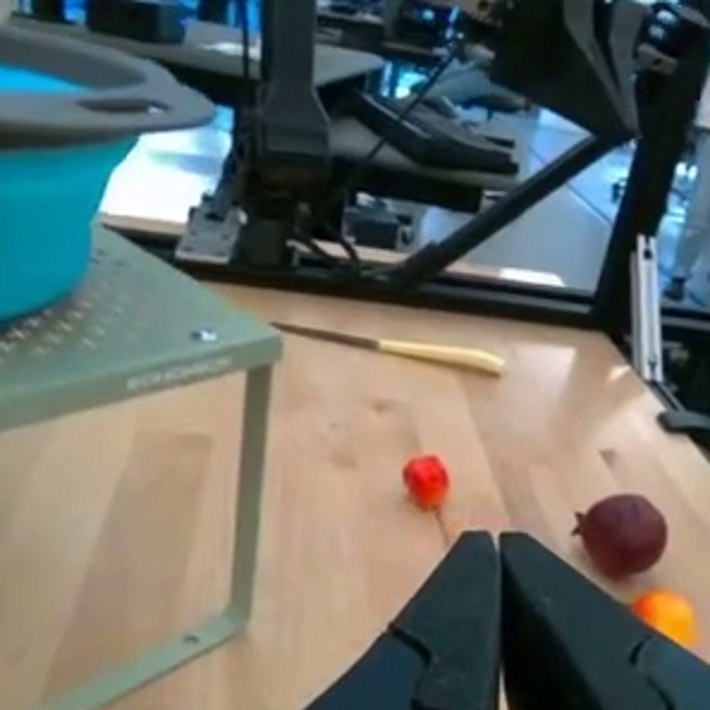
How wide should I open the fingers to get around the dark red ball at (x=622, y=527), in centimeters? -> 4.6 cm.
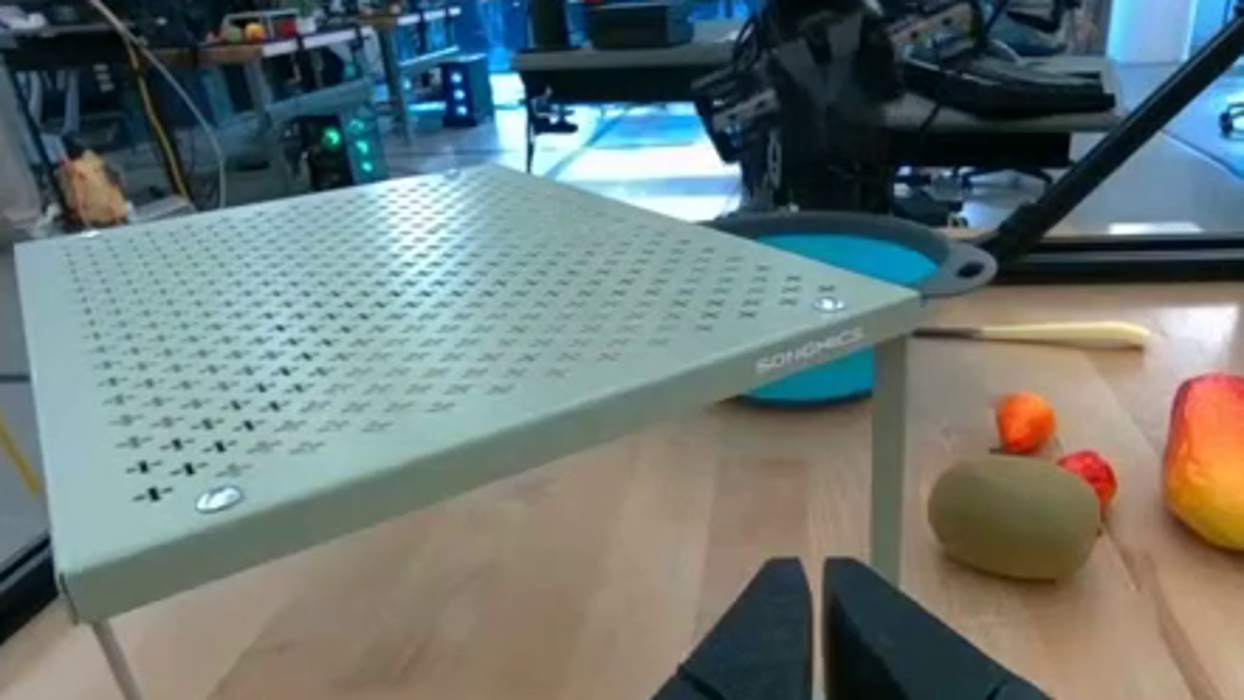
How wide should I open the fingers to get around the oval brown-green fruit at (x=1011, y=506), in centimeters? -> 6.9 cm.
